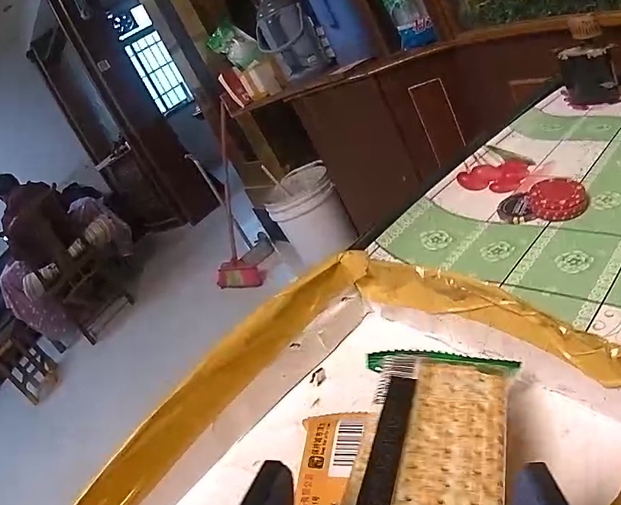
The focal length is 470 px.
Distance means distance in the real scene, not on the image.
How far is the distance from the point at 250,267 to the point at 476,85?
1349mm

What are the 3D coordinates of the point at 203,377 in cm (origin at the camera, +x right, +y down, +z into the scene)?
(-5.5, 6.1, 22.8)

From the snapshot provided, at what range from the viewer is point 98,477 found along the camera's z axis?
20.2 cm

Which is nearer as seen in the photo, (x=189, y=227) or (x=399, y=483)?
(x=399, y=483)

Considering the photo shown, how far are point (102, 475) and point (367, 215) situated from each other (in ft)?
5.236

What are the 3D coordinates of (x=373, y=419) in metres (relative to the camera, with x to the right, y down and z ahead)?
(0.019, 0.053, 0.141)

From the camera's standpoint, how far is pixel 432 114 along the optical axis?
1.340m

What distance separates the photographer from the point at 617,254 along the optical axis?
216mm

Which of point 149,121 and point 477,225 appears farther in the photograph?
point 149,121

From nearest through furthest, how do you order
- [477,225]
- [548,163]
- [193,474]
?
[193,474], [477,225], [548,163]

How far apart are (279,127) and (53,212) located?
1686 mm

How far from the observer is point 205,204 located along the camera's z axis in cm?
379.8

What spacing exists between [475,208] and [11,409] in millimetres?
3727

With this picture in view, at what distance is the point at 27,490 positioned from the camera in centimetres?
188.3

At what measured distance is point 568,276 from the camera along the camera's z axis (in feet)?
0.727

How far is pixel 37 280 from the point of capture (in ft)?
8.732

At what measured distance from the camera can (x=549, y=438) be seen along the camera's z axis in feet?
0.496

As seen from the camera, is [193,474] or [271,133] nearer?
[193,474]

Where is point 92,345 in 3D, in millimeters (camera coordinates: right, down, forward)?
(-1463, 534, 2835)

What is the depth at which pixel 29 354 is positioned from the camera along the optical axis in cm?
284.3

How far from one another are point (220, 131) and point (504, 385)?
221.4 cm

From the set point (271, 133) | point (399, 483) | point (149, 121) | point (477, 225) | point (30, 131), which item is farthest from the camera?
point (30, 131)

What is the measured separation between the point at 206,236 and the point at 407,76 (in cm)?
226.3
